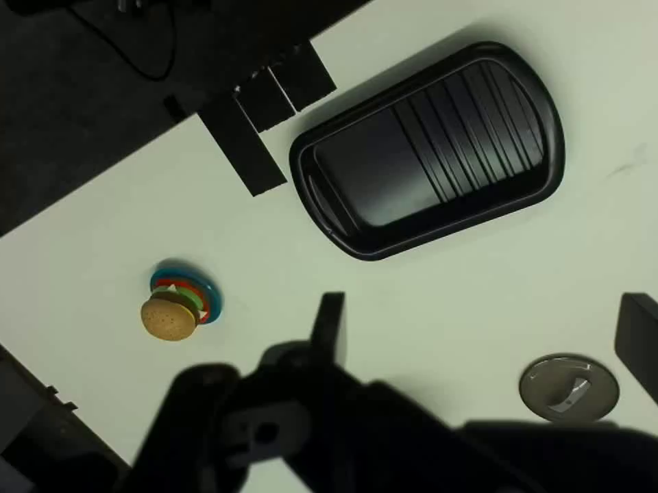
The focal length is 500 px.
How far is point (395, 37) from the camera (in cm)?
44.5
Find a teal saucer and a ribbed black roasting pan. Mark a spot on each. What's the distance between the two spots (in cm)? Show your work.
Teal saucer: at (214, 302), depth ≈ 66.0 cm
Ribbed black roasting pan: at (434, 150), depth ≈ 48.4 cm
Gap across the image ≈ 31.6 cm
Depth gap = 66.0 − 48.4 = 17.6 cm
Total distance = √(gap across the image² + depth gap²) = √(31.6² + 17.6²) = 36.2 cm
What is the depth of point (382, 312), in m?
0.615
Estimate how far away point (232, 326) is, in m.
0.691
